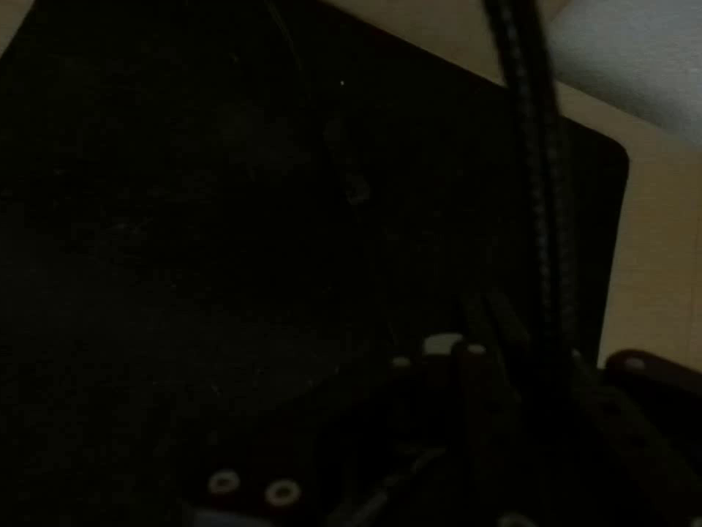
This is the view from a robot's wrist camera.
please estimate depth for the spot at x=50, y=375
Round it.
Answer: ~0.29m.
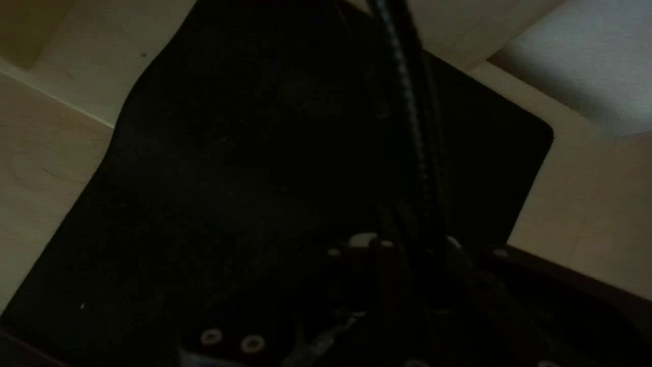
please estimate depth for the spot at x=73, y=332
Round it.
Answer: ~0.34m.
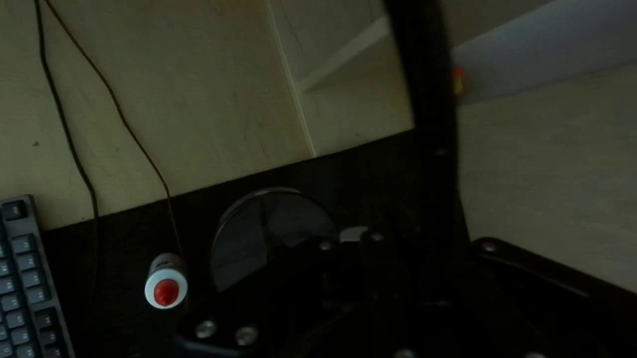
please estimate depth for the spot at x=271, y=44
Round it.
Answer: ~0.52m.
